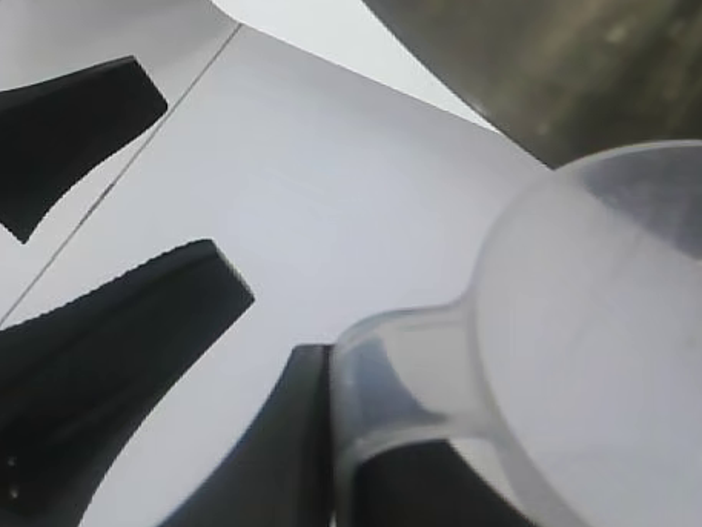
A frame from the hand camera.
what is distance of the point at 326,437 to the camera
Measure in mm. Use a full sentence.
The point at 326,437 has a depth from the camera of 99 millimeters.
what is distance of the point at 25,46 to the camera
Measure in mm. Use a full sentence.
The point at 25,46 has a depth from the camera of 725 millimeters.
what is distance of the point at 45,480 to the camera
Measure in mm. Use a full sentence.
The point at 45,480 has a depth from the camera of 163 millimeters.
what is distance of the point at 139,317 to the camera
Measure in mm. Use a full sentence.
The point at 139,317 has a depth from the camera of 159 millimeters.
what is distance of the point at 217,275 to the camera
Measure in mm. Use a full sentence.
The point at 217,275 has a depth from the camera of 163 millimeters.
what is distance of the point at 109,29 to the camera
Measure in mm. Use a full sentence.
The point at 109,29 has a depth from the camera of 701 millimeters.
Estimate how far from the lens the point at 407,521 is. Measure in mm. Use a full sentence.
Along the camera's viewing axis, the point at 407,521 is 75 millimeters out.
